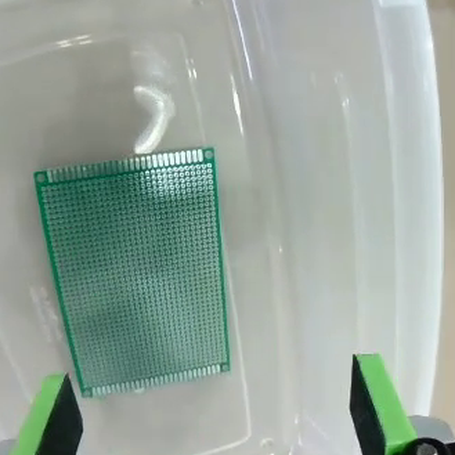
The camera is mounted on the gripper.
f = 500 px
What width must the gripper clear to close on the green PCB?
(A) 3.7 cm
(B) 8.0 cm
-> (B) 8.0 cm
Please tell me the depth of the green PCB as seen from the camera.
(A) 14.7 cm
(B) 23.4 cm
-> (B) 23.4 cm
